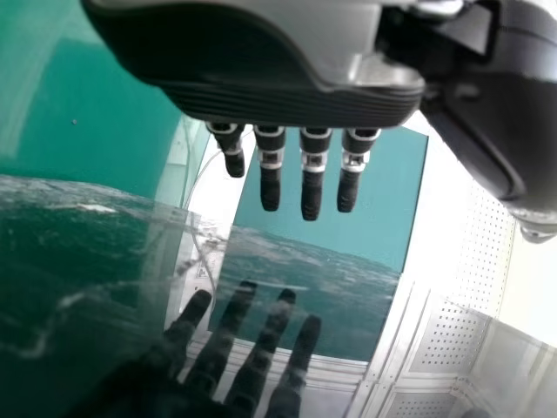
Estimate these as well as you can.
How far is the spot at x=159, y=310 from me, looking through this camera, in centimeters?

It's about 7.7 cm away.

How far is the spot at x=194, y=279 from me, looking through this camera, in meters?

Estimated at 0.111 m.

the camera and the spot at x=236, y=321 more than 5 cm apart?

Yep

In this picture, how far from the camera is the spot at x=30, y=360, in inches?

The camera is 1.6 in from the spot at x=30, y=360.

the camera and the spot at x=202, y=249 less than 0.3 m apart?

Yep

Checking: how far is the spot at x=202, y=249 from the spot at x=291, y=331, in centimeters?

Somewhere around 8.6 cm.

